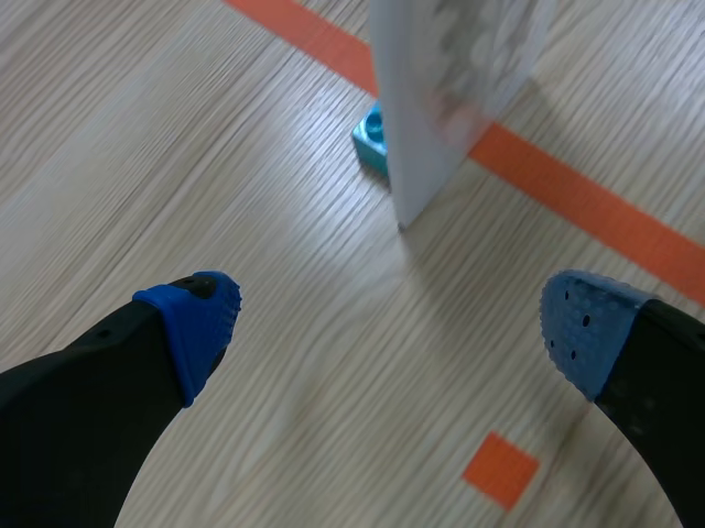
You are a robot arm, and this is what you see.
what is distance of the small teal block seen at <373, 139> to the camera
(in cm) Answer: About 17.6 cm.
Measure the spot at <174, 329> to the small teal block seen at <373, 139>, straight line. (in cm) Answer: About 11.7 cm.
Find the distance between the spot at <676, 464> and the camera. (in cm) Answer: About 7.9 cm.
